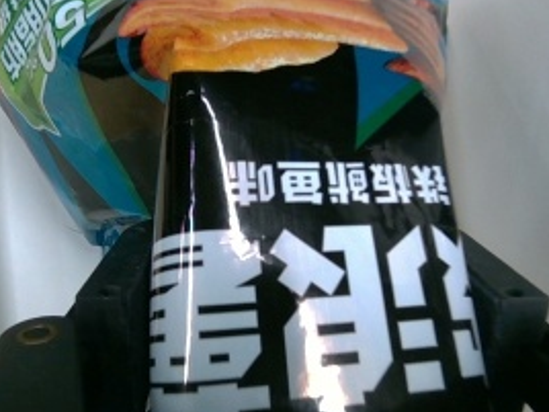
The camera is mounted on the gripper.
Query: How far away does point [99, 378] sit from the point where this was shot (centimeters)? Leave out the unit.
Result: 6.6
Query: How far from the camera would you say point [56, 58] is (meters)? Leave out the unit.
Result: 0.078
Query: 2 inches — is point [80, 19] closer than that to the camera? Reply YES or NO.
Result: NO
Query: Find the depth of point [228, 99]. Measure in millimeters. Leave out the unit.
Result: 67
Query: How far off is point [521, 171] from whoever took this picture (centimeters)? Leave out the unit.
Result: 16.2
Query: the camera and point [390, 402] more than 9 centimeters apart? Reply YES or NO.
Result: NO
